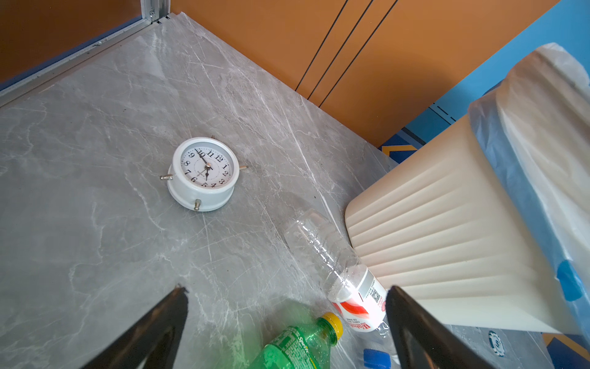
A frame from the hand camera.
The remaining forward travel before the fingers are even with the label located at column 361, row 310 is 103 millimetres.
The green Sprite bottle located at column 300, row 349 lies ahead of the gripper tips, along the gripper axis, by 56 millimetres.
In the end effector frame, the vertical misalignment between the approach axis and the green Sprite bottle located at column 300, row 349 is 152 millimetres down.
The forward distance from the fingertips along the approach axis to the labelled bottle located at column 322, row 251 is 144 millimetres.
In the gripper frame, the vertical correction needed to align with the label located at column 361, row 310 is 167 millimetres down.
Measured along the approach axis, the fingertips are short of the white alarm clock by 183 millimetres.
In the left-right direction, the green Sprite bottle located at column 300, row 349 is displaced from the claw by 14 millimetres right.
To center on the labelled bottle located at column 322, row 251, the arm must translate right.
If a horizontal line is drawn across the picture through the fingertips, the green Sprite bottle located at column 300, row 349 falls below it.
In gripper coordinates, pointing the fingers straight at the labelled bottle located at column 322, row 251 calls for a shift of 49 millimetres right and 113 millimetres down.
